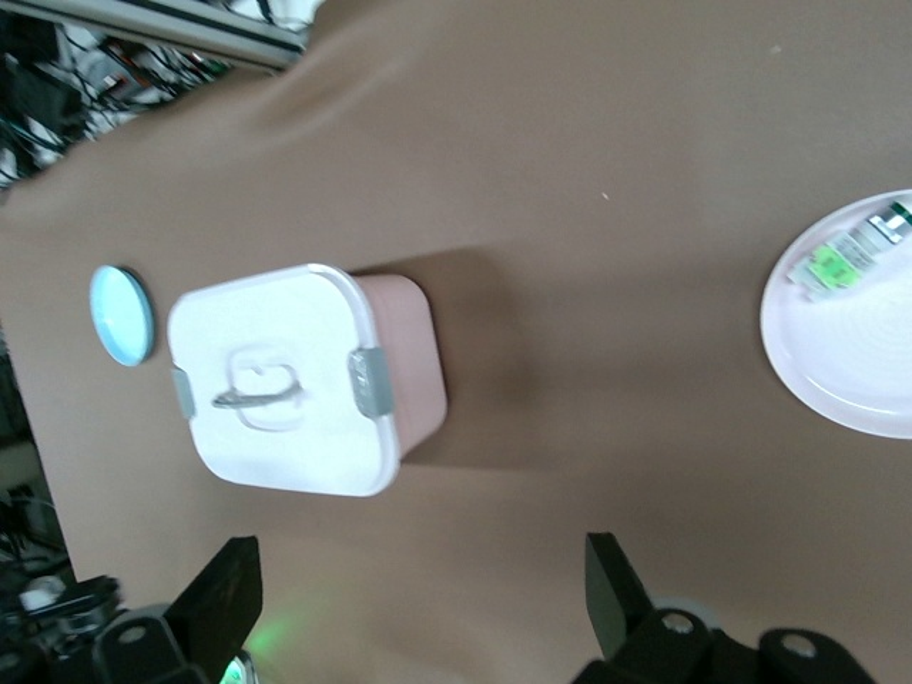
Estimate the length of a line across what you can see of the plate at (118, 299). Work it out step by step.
Real span ≈ 18.3 cm
Opposite edges: (112, 267), (132, 365)
Apparent span = √((132 − 112)² + (365 − 267)²) = 100 px
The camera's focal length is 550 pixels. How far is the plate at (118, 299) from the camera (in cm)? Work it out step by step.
Distance = focal length × real span ÷ apparent span = 550 × 18.3 ÷ 100 = 100.7 cm
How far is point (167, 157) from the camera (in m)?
0.859
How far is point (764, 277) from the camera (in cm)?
45.8
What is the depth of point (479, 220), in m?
0.590
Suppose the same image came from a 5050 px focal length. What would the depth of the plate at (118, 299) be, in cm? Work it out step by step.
Distance = focal length × real span ÷ apparent span = 5050 × 18.3 ÷ 100 = 924.1 cm
